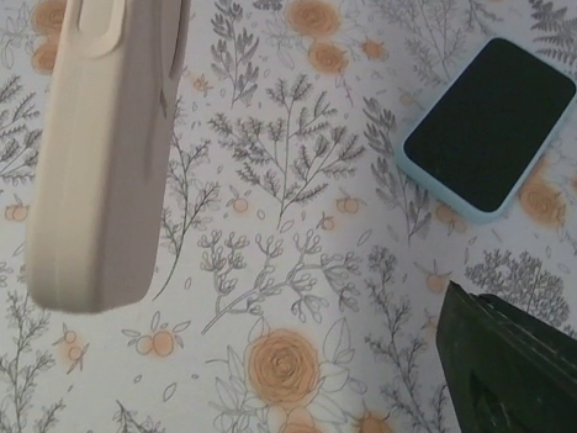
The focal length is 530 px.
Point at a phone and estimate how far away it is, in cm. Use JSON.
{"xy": [478, 137], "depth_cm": 35.3}
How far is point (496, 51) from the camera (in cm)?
39.4
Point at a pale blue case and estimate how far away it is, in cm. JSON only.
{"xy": [475, 216], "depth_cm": 32.9}
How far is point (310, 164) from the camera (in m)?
0.348
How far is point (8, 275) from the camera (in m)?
0.299
